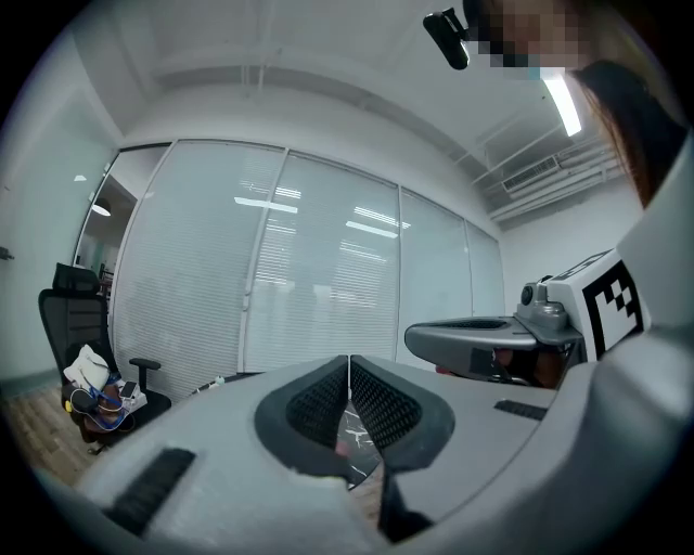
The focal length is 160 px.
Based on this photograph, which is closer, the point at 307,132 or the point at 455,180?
the point at 307,132

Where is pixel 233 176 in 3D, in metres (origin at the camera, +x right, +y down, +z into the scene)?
(-0.843, -0.743, 0.955)

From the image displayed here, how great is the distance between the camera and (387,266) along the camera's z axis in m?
1.26

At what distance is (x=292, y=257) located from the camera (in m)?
1.03

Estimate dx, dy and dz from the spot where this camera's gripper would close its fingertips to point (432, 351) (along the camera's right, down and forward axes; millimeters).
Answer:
(57, 5, 1)

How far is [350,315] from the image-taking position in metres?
1.10

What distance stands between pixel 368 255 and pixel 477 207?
84.21 inches

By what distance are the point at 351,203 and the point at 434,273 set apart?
973 mm

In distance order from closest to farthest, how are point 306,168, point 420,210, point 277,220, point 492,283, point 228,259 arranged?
point 228,259 → point 277,220 → point 306,168 → point 420,210 → point 492,283

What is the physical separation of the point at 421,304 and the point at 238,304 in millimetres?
1366

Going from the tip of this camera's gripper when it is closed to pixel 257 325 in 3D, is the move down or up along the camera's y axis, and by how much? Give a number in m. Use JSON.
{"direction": "down", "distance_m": 0.247}

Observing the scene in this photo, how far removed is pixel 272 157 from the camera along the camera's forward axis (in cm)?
107.9

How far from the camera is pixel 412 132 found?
1.75m

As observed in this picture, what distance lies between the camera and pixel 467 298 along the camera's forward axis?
155.6 cm

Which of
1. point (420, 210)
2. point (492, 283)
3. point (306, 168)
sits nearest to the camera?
point (306, 168)

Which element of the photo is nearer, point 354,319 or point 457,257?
point 354,319

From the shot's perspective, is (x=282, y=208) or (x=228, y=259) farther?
(x=282, y=208)

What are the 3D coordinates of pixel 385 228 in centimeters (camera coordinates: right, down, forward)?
(31.6, -40.2, 131.6)

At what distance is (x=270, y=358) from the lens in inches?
34.91

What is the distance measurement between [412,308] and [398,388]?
133.9cm

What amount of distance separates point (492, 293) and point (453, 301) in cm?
95.9

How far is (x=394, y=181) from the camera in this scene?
141.5cm

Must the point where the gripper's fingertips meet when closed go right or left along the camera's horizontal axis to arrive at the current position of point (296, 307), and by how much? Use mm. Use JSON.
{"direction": "left", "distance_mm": 328}

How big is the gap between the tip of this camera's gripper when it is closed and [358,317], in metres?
1.04

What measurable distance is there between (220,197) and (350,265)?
1.05 metres

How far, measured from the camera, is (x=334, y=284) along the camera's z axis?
1.10m

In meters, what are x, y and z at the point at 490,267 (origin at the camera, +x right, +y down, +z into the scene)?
(1.986, -0.125, 1.846)
